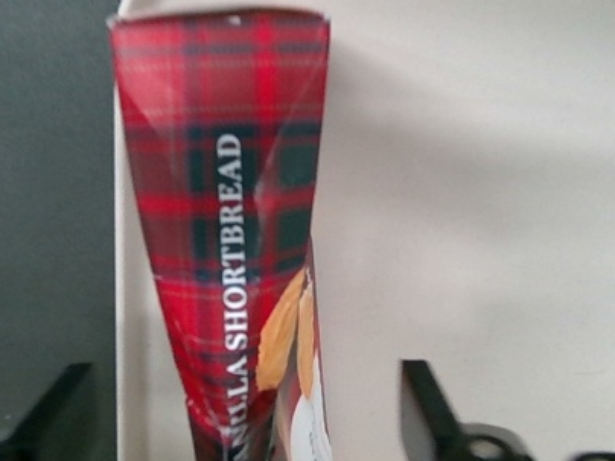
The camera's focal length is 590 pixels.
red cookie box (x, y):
(230, 192)
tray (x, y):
(527, 192)
